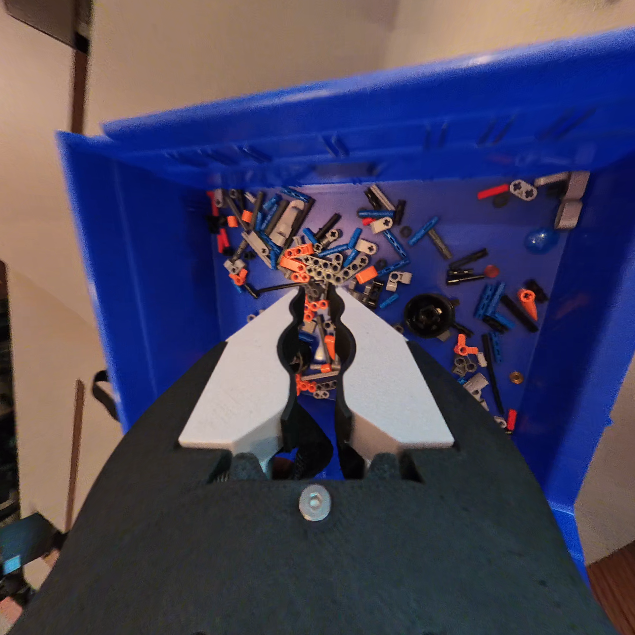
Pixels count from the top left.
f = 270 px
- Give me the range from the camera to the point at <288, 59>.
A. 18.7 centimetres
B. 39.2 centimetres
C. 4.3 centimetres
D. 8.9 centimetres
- A
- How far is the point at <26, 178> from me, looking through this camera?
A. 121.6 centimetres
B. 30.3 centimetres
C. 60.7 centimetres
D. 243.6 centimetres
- B
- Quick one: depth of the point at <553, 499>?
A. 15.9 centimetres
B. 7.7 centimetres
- A
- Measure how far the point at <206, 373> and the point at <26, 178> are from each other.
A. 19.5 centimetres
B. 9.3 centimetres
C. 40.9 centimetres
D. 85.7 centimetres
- C
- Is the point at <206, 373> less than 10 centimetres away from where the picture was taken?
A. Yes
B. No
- A
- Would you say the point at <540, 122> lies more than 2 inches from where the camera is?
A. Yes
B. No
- A
